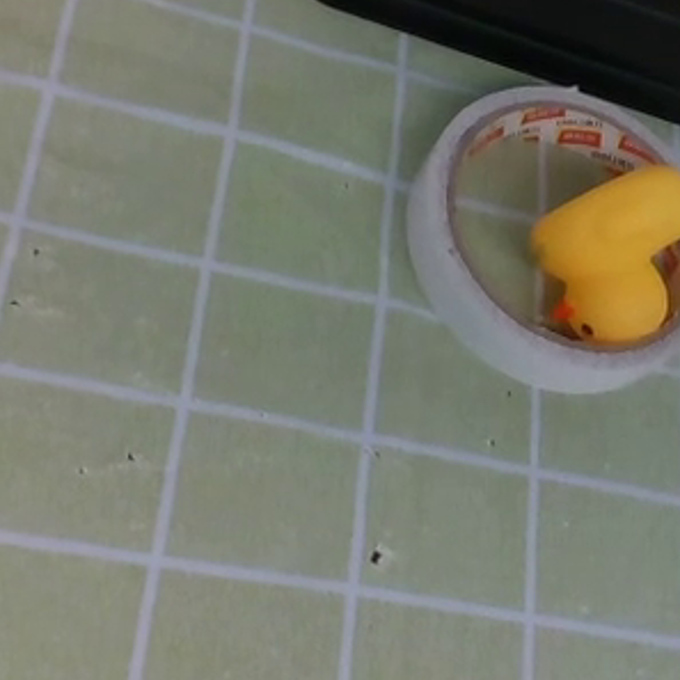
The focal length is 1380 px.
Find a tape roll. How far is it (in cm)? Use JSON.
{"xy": [564, 117], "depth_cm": 44.0}
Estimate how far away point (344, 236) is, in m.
0.404
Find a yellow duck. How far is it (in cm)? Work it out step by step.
Pixel: (598, 243)
Edge pixels: (594, 188), (661, 321)
Span in pixels = √((661 - 594)² + (321 - 188)²) = 149 px
Real span ≈ 4.4 cm
Depth = focal length · real span / span in pixels = 1380 · 4.4 / 149 = 40.8 cm
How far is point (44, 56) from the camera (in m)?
0.395
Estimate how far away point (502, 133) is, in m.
0.440
